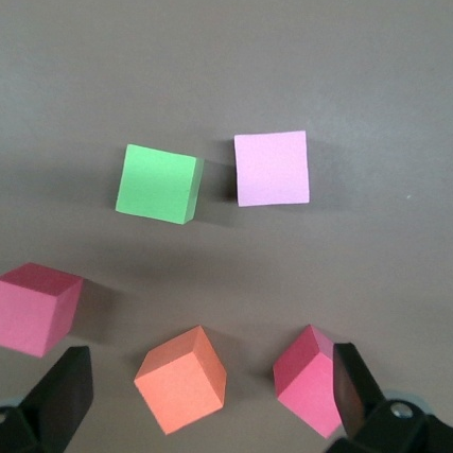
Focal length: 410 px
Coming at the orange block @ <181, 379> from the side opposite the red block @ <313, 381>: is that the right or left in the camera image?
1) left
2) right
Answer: 1
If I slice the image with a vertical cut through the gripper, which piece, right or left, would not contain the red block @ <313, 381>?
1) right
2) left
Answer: 2
